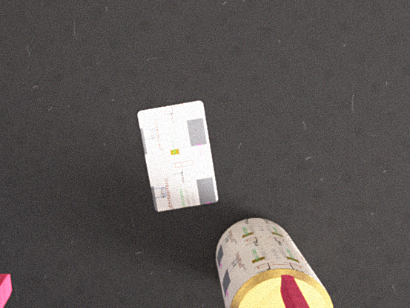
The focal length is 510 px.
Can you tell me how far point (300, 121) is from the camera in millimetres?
425

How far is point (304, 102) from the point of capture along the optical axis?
16.65 inches

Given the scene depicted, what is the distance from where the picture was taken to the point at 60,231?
1.408 ft

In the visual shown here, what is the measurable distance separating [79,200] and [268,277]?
0.186m

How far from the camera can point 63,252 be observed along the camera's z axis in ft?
1.418

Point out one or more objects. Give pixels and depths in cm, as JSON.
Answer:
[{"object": "card", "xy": [177, 156], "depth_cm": 42.3}, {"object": "can", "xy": [258, 281], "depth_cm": 31.6}]

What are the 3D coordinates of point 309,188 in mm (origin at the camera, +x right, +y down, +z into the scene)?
(87, 29, 434)

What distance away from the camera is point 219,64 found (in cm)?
41.5

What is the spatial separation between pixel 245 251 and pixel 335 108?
0.473 ft

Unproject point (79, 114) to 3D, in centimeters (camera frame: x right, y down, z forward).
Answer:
(-10.4, -3.2, 41.5)

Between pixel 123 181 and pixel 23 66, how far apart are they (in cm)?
12.4

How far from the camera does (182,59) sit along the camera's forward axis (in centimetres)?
41.3

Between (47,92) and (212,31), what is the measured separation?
0.468 feet

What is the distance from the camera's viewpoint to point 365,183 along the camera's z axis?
436mm

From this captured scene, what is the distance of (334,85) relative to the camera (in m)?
0.422
